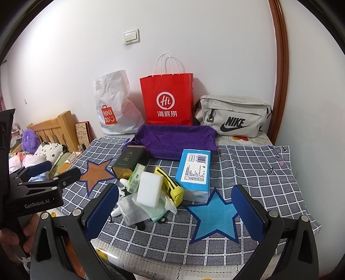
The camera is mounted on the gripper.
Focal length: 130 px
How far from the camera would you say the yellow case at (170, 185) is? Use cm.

30.0 cm

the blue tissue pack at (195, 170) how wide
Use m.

0.088 m

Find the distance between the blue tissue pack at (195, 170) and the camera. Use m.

0.352 m

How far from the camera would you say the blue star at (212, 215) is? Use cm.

28.9 cm

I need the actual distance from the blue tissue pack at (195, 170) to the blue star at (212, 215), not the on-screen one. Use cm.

13.0 cm

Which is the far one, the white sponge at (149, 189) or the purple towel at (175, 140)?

the purple towel

